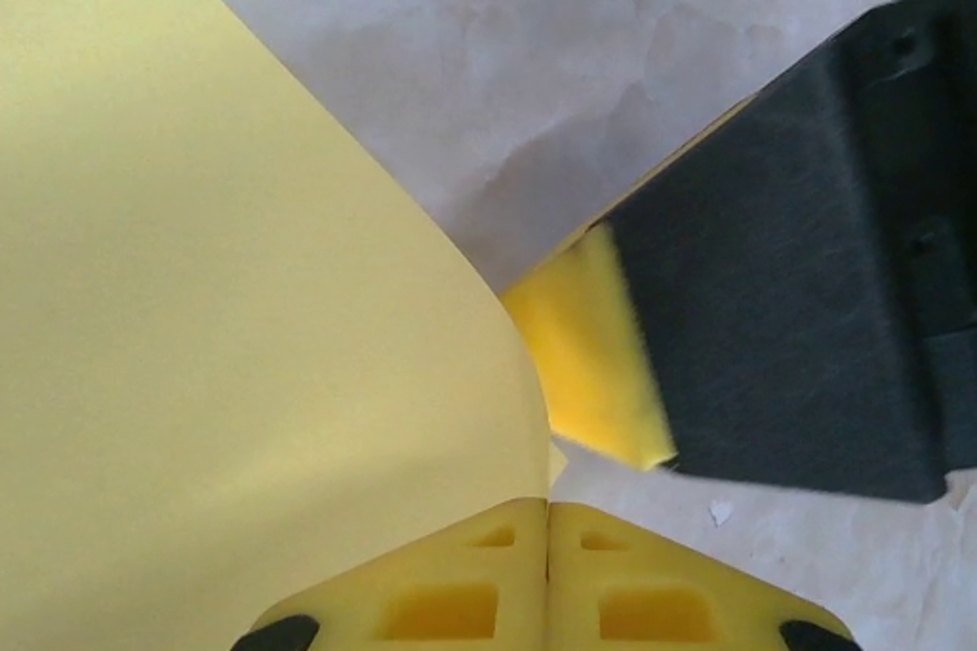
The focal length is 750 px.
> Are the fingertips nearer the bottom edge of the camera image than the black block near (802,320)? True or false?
True.
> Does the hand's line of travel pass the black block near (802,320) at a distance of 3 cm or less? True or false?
false
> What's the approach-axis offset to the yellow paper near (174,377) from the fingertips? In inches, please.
Around 1.1 in to go.
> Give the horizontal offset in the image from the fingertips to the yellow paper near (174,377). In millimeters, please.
58 mm left, roughly.
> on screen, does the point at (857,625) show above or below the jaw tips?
The point at (857,625) appears below the jaw tips in the image.
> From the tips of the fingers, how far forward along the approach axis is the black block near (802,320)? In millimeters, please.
12 mm.
